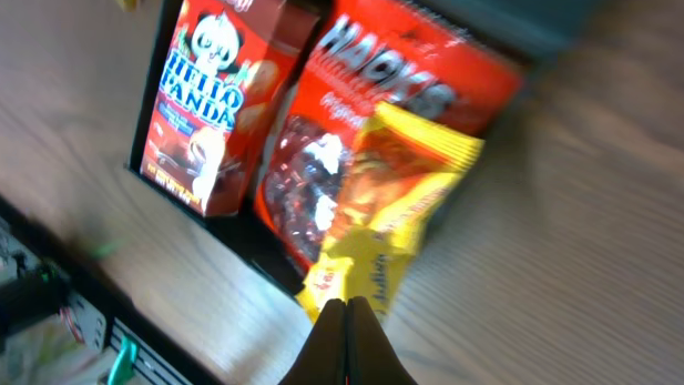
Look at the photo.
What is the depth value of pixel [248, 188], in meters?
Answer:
0.245 meters
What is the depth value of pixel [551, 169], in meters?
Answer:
0.215 meters
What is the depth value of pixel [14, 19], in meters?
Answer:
0.385 meters
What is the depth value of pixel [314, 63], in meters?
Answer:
0.197 meters
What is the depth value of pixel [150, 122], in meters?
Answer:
0.231 meters
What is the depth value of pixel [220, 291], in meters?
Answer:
0.361 meters
